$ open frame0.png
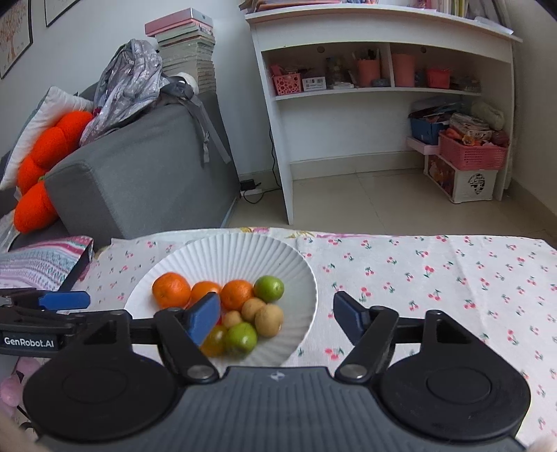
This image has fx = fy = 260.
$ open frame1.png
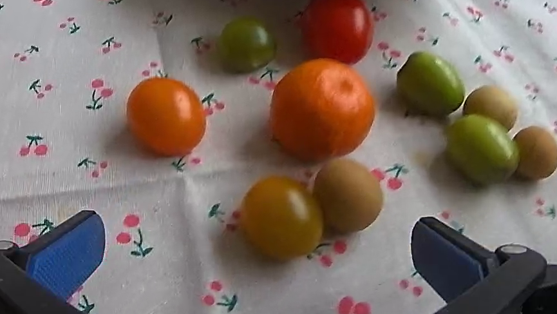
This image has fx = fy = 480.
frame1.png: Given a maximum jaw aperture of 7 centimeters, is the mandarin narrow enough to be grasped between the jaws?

Yes

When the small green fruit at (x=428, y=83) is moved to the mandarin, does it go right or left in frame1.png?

left

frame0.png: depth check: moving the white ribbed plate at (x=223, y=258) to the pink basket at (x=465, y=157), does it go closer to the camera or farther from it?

farther

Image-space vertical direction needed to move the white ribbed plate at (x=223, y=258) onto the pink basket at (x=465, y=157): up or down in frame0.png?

up

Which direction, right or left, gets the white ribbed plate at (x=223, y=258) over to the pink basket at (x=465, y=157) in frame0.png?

right

